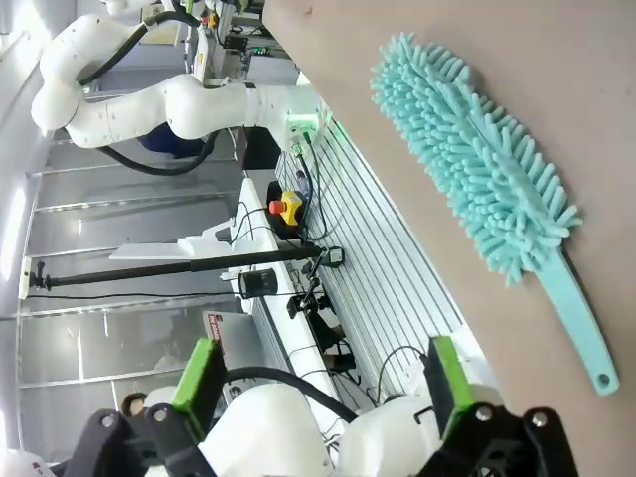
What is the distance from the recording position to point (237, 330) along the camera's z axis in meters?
1.139

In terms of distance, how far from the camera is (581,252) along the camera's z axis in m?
0.249

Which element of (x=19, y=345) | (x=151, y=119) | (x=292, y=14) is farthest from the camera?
(x=19, y=345)

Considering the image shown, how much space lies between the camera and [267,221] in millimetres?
1097

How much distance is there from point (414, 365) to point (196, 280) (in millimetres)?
3285

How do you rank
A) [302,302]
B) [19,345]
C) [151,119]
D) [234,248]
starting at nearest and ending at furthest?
1. [151,119]
2. [302,302]
3. [234,248]
4. [19,345]

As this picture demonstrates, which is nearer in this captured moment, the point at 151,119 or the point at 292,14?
the point at 292,14

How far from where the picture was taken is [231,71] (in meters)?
2.319

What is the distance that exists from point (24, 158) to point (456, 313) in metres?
4.499

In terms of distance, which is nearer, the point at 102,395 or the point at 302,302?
the point at 302,302

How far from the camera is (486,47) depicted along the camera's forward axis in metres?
0.304

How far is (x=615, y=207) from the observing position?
216mm

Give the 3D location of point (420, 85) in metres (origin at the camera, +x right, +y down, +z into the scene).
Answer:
(0.111, -0.173, 0.352)

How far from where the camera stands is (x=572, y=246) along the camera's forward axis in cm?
25.7

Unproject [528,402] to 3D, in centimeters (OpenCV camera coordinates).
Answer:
(21.7, 16.3, 30.2)

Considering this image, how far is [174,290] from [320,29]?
332.9cm

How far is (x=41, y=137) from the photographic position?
11.374 ft

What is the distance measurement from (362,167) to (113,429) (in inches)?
29.25

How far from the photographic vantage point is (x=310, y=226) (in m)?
1.014

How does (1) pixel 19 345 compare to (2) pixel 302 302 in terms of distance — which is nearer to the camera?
(2) pixel 302 302

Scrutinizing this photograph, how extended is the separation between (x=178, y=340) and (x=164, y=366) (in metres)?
0.301

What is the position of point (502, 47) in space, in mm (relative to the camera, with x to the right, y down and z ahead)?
(184, -198, 287)

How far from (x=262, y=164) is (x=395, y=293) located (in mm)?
1902
